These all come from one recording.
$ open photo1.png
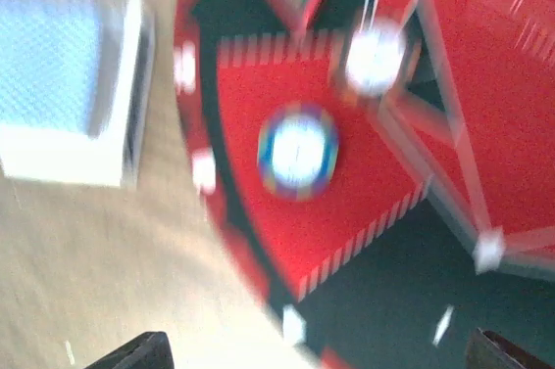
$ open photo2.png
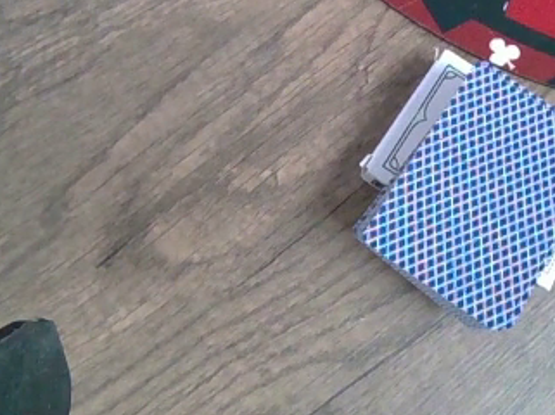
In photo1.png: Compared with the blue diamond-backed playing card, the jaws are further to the right in the image.
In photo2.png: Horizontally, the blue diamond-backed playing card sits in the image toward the right.
